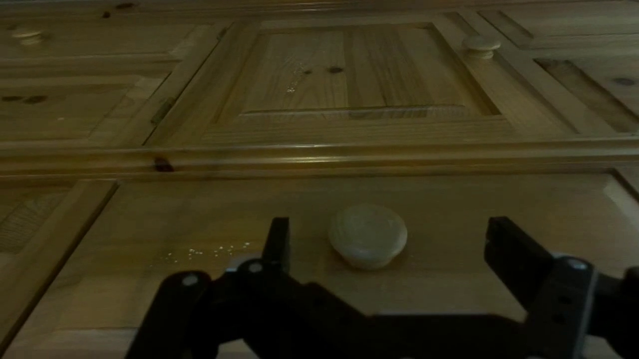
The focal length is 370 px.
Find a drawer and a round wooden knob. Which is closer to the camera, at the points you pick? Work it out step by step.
Drawer: at (173, 226), depth ≈ 24.5 cm
Round wooden knob: at (480, 45), depth ≈ 45.4 cm
Depths: 24.5 < 45.4
Closer: drawer
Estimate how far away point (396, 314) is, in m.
0.19
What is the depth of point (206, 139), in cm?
32.8
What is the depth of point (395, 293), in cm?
19.7
